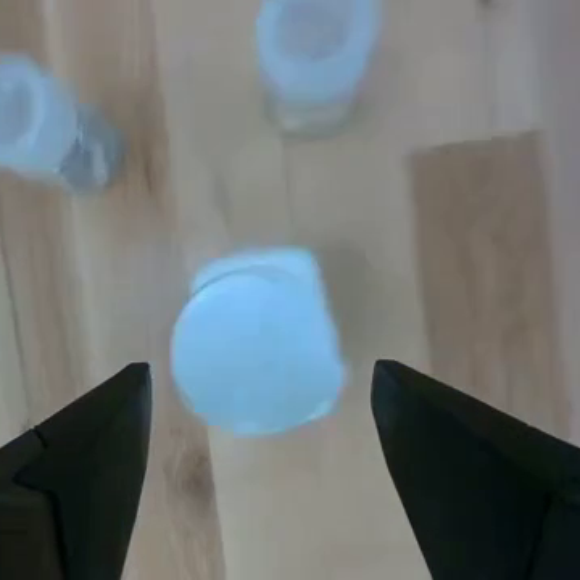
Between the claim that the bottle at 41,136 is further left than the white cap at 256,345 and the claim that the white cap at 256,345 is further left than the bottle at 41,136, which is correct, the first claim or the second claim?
the first claim

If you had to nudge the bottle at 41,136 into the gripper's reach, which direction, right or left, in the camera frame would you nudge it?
right

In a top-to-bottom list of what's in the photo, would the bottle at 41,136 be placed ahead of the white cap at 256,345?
yes

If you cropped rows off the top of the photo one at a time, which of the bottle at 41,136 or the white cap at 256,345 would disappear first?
the bottle

